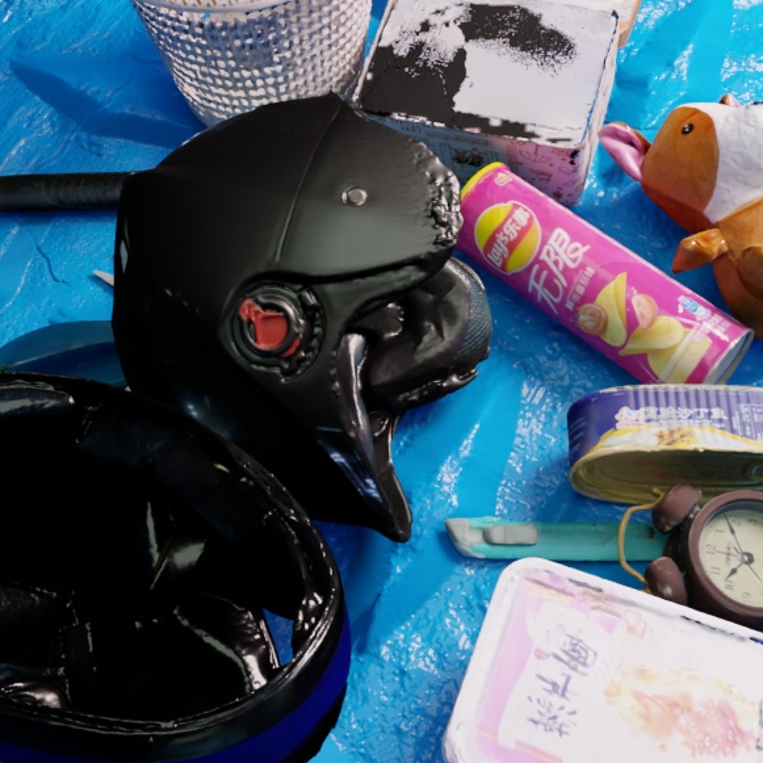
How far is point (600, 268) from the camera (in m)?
0.782
